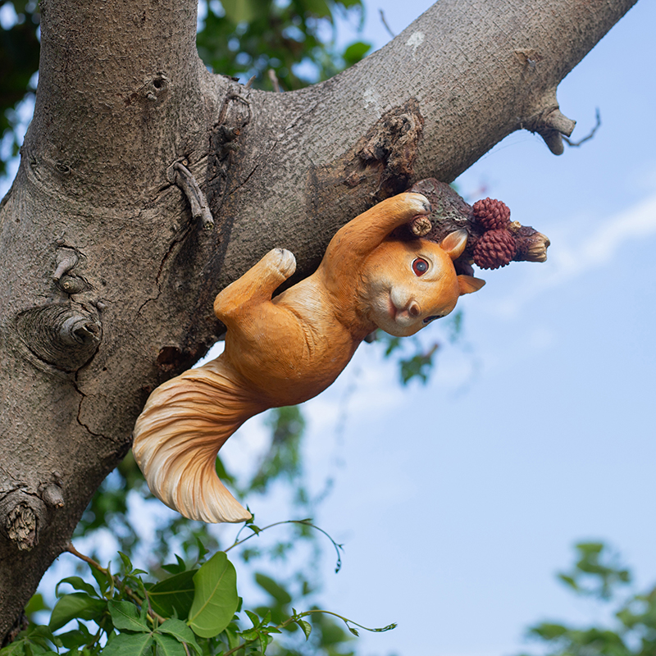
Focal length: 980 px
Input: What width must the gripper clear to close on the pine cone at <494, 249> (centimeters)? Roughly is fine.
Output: approximately 3 cm
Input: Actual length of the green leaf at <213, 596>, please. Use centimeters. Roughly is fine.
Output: approximately 6 cm
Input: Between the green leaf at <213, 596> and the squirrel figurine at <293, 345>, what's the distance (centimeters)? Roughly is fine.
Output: approximately 20 cm
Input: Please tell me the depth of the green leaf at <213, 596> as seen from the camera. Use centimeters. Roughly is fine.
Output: approximately 72 cm
